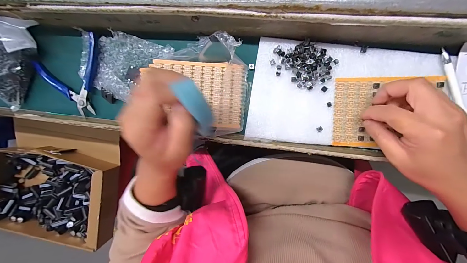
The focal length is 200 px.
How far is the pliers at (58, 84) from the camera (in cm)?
30.7
